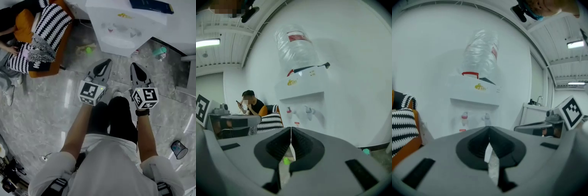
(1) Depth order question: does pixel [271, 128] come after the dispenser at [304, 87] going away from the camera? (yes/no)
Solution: yes
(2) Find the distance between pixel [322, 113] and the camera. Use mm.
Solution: approx. 239 mm
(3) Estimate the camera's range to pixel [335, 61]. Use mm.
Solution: approx. 363 mm
